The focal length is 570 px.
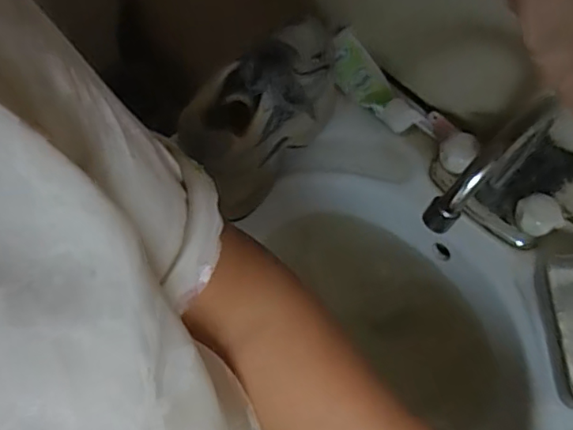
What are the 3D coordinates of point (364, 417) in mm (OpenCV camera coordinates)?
(46, 118, 334)

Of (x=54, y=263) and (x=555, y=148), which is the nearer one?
(x=54, y=263)

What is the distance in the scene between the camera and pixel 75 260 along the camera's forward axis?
14.8 centimetres

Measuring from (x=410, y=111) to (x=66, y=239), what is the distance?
54.3cm

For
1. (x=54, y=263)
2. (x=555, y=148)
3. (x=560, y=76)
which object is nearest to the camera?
(x=54, y=263)

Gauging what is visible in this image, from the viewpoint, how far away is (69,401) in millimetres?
149

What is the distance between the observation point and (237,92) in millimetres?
560

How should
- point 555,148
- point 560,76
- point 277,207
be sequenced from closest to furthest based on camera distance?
point 560,76, point 555,148, point 277,207

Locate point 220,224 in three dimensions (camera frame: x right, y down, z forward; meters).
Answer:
(-0.029, 0.004, 0.253)

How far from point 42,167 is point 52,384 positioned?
55 mm

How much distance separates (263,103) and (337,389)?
29.8cm

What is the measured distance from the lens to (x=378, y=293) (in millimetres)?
654

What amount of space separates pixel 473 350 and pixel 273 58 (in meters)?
0.362

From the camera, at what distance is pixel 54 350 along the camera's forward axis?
146 millimetres

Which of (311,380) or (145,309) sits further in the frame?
(311,380)

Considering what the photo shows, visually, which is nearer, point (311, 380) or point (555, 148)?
point (311, 380)

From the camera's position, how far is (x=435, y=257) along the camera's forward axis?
2.074 ft

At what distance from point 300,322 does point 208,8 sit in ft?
3.684

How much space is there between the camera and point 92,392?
15.4 cm

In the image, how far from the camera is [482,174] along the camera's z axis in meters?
0.403

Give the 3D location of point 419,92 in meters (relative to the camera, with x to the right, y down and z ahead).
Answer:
(0.156, -0.145, 0.674)

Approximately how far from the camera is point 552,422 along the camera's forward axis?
1.733 ft

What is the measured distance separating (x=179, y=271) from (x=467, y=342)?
0.458 metres
